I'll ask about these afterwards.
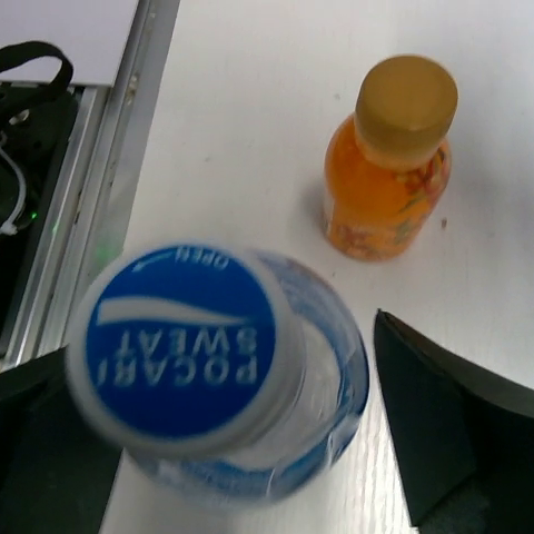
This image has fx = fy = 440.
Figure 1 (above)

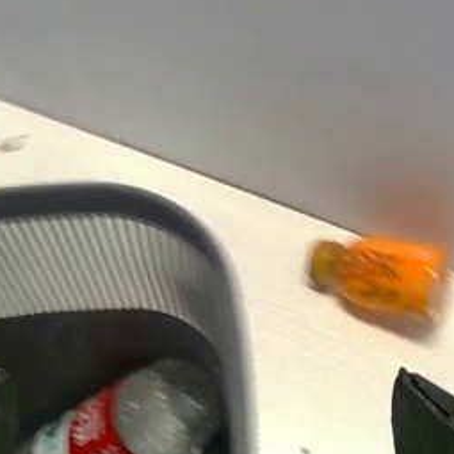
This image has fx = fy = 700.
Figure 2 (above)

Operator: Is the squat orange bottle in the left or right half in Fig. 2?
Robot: right
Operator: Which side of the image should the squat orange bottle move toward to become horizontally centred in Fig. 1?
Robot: left
